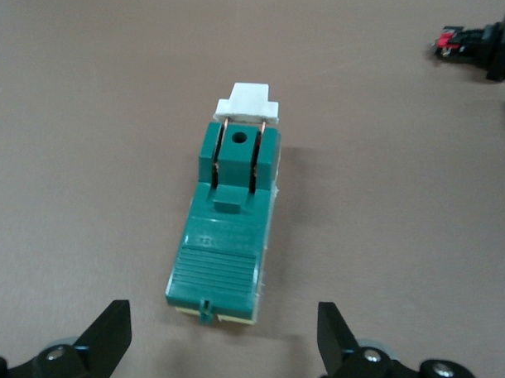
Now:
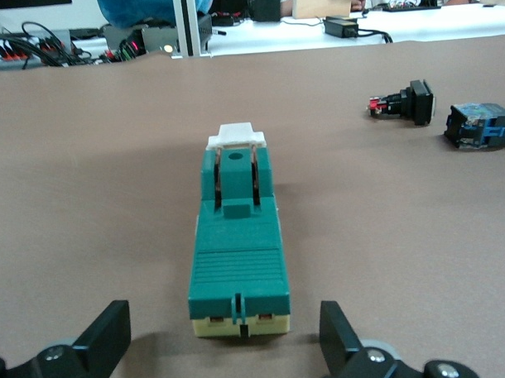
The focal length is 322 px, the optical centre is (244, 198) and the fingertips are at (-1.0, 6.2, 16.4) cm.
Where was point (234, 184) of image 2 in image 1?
[232, 171]
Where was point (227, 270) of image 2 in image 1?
[203, 273]
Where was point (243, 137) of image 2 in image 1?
[254, 109]
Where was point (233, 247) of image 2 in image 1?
[214, 247]
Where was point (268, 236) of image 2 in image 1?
[250, 241]
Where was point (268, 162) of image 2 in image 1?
[271, 154]
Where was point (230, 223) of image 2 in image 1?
[218, 218]
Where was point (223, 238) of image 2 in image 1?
[208, 235]
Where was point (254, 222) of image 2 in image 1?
[241, 221]
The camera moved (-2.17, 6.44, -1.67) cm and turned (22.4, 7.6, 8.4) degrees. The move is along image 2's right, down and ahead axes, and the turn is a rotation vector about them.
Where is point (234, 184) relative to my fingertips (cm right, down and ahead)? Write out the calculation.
Match in image 1: (232, 171)
Lens distortion: small
With the camera's turn undone = (232, 171) rotated by (-22.4, -7.6, -8.4) degrees = (192, 306)
Parallax in y = 306 − 184 = 122 px
Pixels from centre = 306 − 198 = 108 px
Depth = (focal length × move down − pixels from centre × move ahead) ÷ parallax = (322 × 6.44 − 108 × (-1.67)) ÷ 122 = (2073.68 − (-180.36)) ÷ 122 = 2254.04 ÷ 122 = 18.5 cm
Right of the camera = (x − centre x) × depth ÷ focal length = (234 − 244) × 18.5 ÷ 322 = -0.6 cm
Down from the camera = (y − centre y) × depth ÷ focal length = (184 − 198) × 18.5 ÷ 322 = -0.8 cm
From the fingertips = (right, down, depth) − fingertips = (-0.6, -0.8, 18.5) − (-1.0, 6.2, 16.4) = (0.4, -7.0, 2.1) cm
Between the fingers? no
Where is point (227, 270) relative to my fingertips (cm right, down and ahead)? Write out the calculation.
Match in image 1: (203, 273)
Lens distortion: small
With the camera's turn undone = (203, 273) rotated by (-22.4, -7.6, -8.4) degrees = (170, 443)
Parallax in y = 443 − 270 = 173 px
Pixels from centre = 443 − 198 = 245 px
Depth = (focal length × move down − pixels from centre × move ahead) ÷ parallax = (322 × 6.44 − 245 × (-1.67)) ÷ 173 = (2073.68 − (-409.15)) ÷ 173 = 2482.83 ÷ 173 = 14.4 cm
Right of the camera = (x − centre x) × depth ÷ focal length = (227 − 244) × 14.4 ÷ 322 = -0.8 cm
Down from the camera = (y − centre y) × depth ÷ focal length = (270 − 198) × 14.4 ÷ 322 = 3.2 cm
From the fingertips = (right, down, depth) − fingertips = (-0.8, 3.2, 14.4) − (-1.0, 6.2, 16.4) = (0.2, -3.0, -2.0) cm
Between the fingers? no
